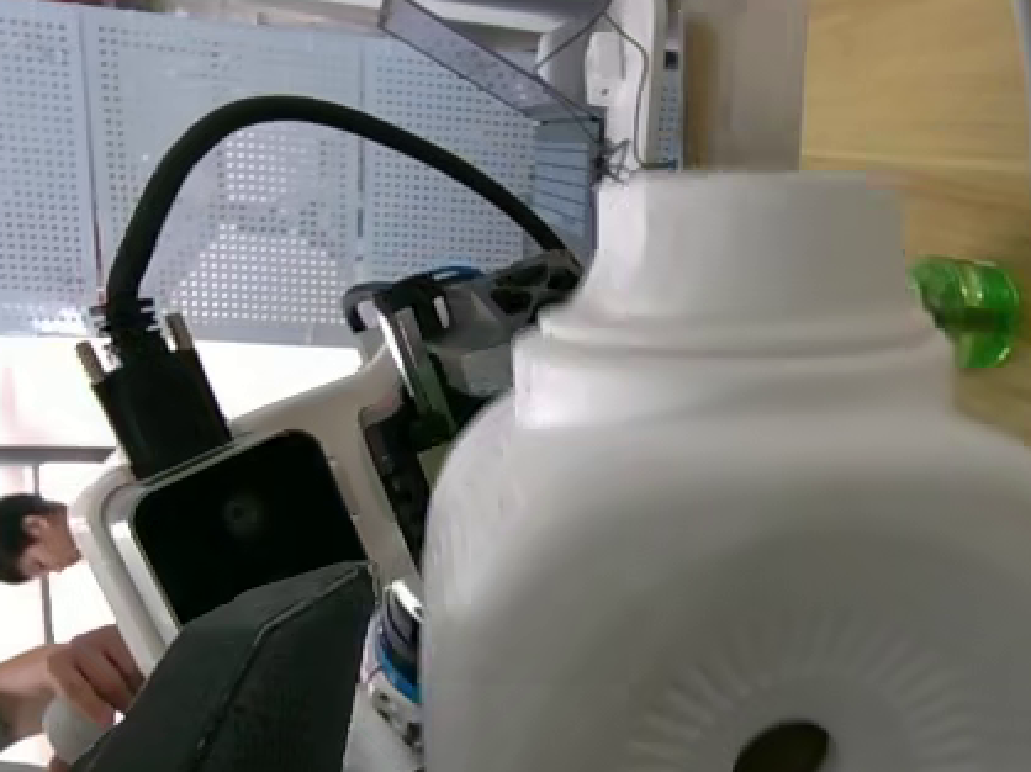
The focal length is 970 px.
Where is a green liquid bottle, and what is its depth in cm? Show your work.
Pixel: (970, 294)
Edges: (945, 256), (1007, 357)
Size in pixels = √((1007 − 945)² + (357 − 256)²) = 119 px
Actual size ≈ 4.4 cm
Depth = focal length × actual size ÷ size in pixels = 970 × 4.4 ÷ 119 = 35.9 cm
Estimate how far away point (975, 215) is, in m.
0.377
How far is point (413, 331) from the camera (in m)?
0.221
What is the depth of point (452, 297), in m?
0.228
